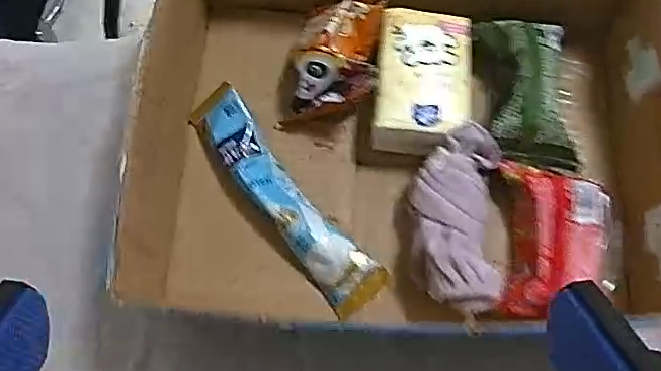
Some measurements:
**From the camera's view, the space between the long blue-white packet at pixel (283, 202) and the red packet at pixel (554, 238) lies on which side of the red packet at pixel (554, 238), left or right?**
left

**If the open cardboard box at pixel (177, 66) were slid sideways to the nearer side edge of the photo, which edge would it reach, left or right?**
left

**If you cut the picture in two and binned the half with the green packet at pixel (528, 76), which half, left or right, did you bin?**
right

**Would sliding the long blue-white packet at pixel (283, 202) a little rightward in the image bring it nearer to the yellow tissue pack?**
yes

